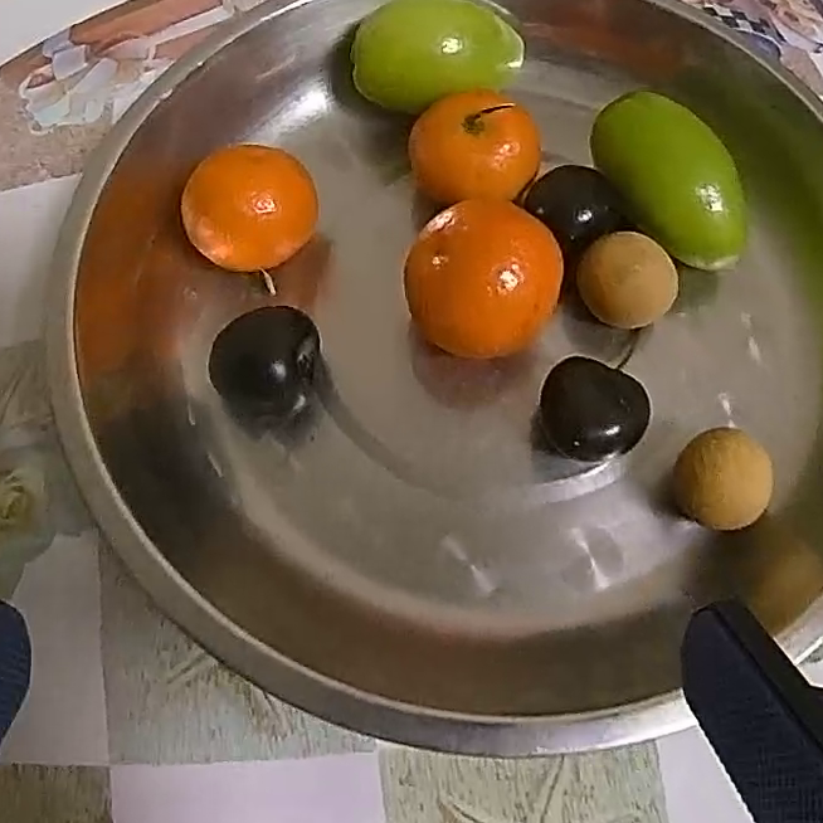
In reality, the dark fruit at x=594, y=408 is 27 mm wide.
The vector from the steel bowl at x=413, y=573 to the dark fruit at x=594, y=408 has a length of 58 mm.
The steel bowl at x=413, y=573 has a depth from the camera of 182 mm.
